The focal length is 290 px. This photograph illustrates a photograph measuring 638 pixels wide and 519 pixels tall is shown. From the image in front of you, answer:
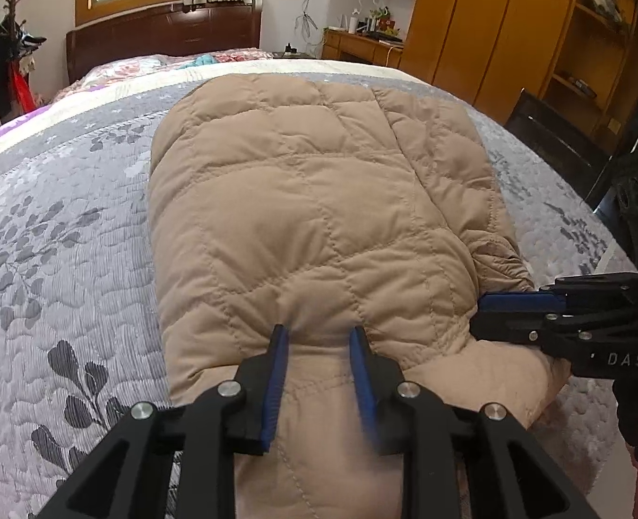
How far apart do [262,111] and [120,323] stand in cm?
15.8

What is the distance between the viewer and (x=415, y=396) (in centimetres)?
7.3

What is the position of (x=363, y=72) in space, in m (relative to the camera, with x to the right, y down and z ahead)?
(0.109, -0.467, 0.611)

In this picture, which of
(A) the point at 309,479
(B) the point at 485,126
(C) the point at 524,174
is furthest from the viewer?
(B) the point at 485,126

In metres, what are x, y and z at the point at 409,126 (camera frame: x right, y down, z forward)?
(0.067, -0.099, 0.194)

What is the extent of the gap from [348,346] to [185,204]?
0.342ft

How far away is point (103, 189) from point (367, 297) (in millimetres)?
263

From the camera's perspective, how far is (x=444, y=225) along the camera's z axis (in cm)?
15.9

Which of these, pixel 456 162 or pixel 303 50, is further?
pixel 303 50

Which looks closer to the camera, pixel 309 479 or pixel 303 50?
pixel 309 479

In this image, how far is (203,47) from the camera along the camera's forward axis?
191.2 cm

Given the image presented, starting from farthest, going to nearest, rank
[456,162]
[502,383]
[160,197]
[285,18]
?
[285,18] > [456,162] > [160,197] > [502,383]

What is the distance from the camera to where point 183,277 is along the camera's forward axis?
0.395 ft

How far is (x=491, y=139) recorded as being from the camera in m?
0.460

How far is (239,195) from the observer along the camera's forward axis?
13.2 centimetres

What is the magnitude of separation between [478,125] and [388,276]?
557 millimetres

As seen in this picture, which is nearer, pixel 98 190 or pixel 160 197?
pixel 160 197

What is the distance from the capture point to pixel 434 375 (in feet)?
0.378

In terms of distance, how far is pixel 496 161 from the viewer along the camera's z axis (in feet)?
1.285

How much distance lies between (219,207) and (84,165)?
26.3 centimetres

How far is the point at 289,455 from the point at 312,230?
93 mm

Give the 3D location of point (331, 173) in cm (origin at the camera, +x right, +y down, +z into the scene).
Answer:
(0.7, -4.6, 15.0)

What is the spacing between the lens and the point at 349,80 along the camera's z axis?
0.517m
